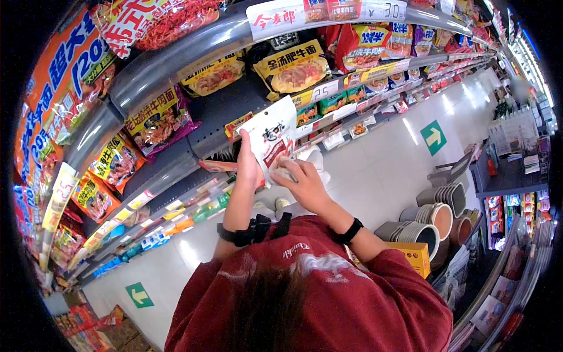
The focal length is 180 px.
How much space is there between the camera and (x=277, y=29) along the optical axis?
160 mm

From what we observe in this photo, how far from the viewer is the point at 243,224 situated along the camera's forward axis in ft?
1.061

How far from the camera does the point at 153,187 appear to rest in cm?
35.0

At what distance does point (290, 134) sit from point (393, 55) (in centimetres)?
43.2

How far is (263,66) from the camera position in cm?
31.7

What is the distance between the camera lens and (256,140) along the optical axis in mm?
319

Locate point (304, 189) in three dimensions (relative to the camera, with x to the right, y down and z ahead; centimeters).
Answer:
(3.4, 3.0, 36.7)

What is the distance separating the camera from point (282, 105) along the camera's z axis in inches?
13.21

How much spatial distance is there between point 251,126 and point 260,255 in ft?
0.756

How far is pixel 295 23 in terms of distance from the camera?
161 millimetres

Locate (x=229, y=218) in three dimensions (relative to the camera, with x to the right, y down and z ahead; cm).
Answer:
(-10.7, 8.0, 31.3)

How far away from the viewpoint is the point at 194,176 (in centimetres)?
59.7

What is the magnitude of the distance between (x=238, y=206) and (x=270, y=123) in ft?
0.537

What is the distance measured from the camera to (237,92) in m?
0.377

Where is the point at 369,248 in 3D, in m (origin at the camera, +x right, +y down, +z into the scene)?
(0.174, 0.157, 0.330)

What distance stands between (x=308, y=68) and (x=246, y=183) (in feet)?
0.893

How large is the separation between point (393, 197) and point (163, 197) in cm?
161.2
